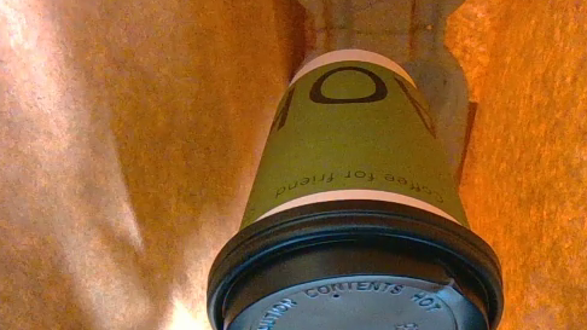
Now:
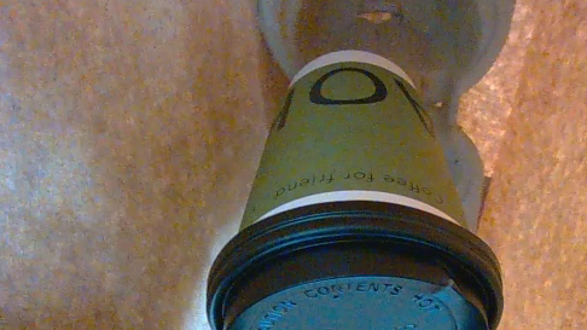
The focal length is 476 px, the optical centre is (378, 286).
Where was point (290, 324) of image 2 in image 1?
moved
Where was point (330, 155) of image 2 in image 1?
moved
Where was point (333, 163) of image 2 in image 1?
moved
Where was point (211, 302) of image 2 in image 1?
on the gripper
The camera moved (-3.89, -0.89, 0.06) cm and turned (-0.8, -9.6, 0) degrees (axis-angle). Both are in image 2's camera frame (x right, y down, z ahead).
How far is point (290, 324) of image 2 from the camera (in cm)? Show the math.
Match in image 1: it moved, so can't triangulate
Estimated depth: about 11.7 cm
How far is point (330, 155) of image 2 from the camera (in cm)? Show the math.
Match in image 1: it moved, so can't triangulate
Estimated depth: about 13.5 cm
